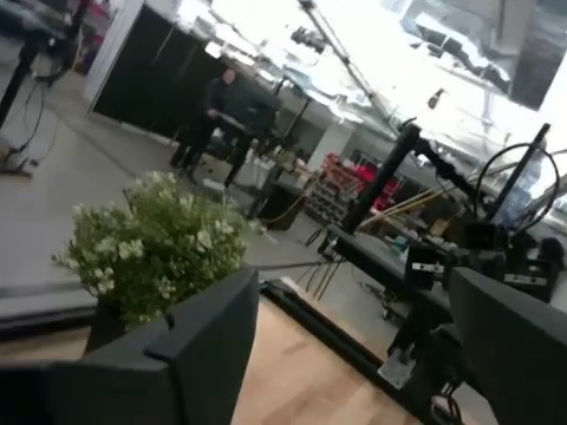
Input: Which has the larger depth value, the surface at (132, 216) or the surface at (487, 392)?
Output: The surface at (132, 216).
Input: What's the length of the vector from the surface at (43, 315) to the surface at (425, 314)?
Output: Roughly 32.1 in.
Input: The surface at (466, 282) from the surface at (103, 241), distance?
Output: Roughly 13.5 in.
Input: The surface at (43, 315) and the surface at (103, 241): which is further from the camera?
Output: The surface at (43, 315).
Input: which is deeper the surface at (466, 282) or the surface at (300, 181)
Output: The surface at (300, 181).
